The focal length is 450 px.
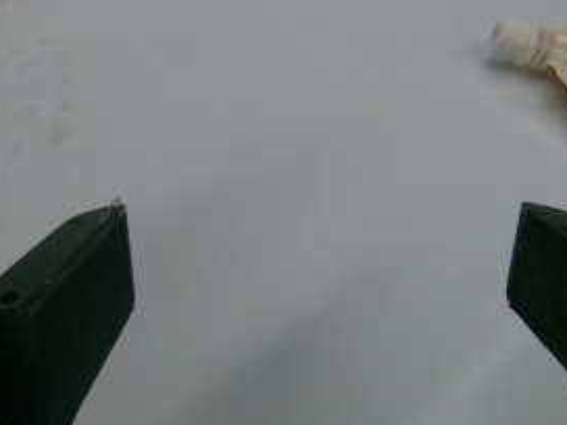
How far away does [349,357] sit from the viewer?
0.148 meters

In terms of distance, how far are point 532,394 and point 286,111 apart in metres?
0.151

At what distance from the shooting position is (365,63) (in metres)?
0.240

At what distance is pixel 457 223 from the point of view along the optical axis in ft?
0.579

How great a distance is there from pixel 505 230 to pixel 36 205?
19.3 centimetres

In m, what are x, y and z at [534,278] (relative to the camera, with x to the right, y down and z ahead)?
(0.049, 0.013, 0.090)

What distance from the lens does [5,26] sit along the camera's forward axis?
0.283 metres

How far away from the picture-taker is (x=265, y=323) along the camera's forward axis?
6.15 inches

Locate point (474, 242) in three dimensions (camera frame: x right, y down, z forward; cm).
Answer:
(7.1, 1.1, 17.1)

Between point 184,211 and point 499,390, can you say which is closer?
point 499,390

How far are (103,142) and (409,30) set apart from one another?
178 millimetres

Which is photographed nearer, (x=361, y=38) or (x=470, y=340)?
(x=470, y=340)

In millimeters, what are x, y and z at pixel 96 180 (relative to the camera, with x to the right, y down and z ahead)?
(-84, -15, 199)

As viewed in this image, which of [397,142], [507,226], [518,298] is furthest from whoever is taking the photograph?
[397,142]

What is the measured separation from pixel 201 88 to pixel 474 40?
151mm

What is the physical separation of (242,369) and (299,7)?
22.2 centimetres

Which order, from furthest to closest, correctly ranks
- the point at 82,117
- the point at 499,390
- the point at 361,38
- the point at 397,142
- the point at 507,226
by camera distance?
the point at 361,38, the point at 82,117, the point at 397,142, the point at 507,226, the point at 499,390

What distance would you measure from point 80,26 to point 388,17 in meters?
0.192

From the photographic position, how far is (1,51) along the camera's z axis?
266 millimetres

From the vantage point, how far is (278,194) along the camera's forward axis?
18.9 centimetres

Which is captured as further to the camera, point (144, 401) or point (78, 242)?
point (144, 401)

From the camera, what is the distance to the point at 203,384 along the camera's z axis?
145 millimetres

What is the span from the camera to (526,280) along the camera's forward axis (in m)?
0.092
